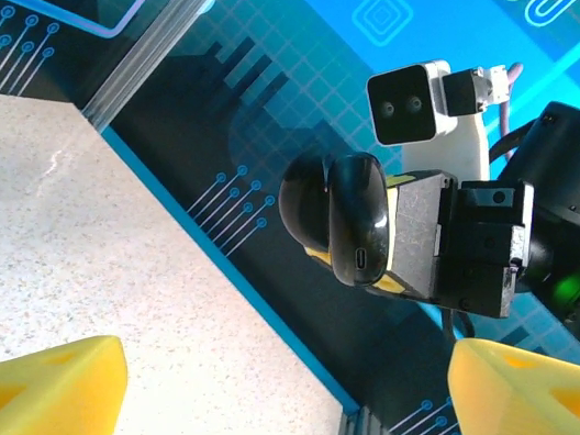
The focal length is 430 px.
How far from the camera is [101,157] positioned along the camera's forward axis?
27.07 inches

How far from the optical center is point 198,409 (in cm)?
47.6

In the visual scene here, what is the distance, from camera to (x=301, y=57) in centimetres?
70.7

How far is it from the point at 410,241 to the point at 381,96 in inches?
3.76

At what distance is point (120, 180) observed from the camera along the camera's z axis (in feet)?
2.240

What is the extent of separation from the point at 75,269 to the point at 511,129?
634 millimetres

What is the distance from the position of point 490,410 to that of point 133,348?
0.454 metres

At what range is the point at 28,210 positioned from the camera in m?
0.485

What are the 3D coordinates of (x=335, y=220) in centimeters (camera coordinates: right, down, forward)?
(1.5, 0.1, 14.4)

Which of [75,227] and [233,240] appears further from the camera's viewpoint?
[233,240]

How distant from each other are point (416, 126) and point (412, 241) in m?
0.075

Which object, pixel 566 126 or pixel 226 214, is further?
pixel 226 214

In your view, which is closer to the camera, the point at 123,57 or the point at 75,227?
the point at 75,227

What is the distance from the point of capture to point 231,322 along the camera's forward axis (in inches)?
25.27

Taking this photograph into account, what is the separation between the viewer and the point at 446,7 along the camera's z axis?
0.642m

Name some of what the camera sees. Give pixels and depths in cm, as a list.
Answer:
- case [353,220]: 14.0 cm

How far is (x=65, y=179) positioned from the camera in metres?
0.577

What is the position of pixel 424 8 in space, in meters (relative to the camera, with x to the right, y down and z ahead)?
(0.208, -0.324, 0.650)
